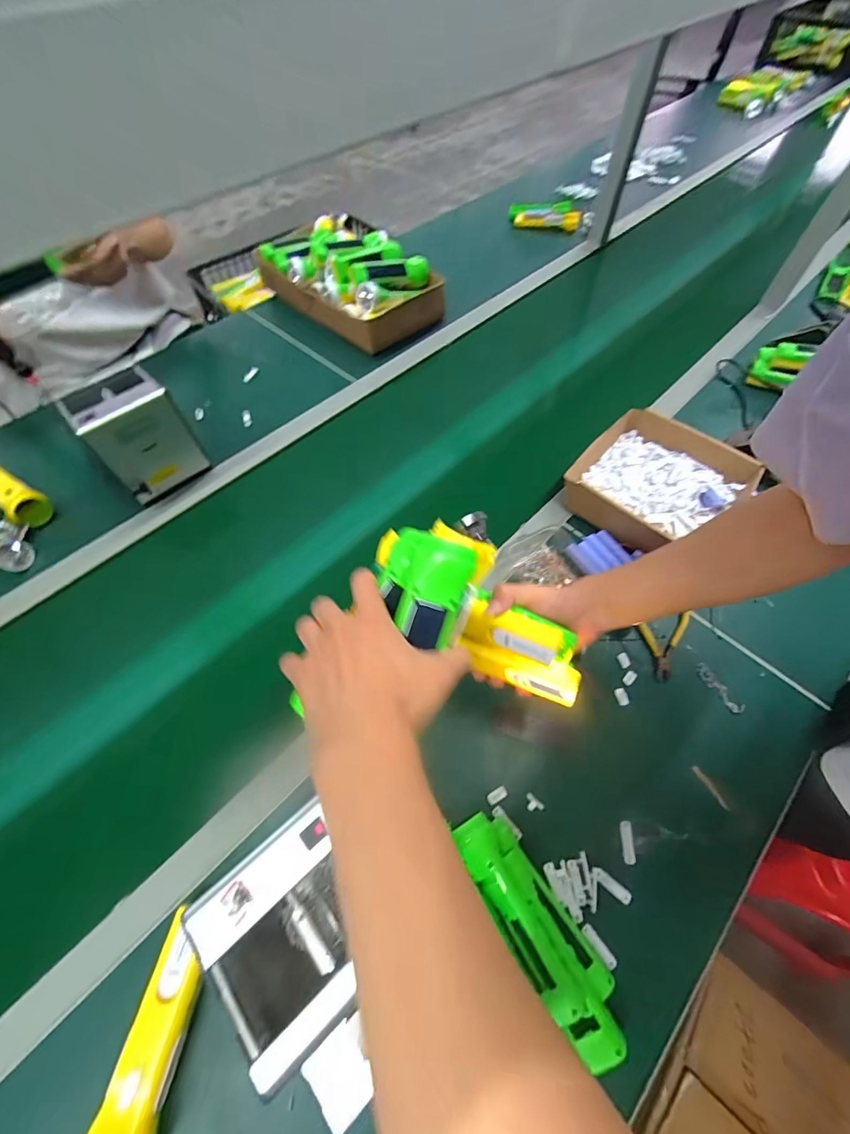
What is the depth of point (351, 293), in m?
0.85
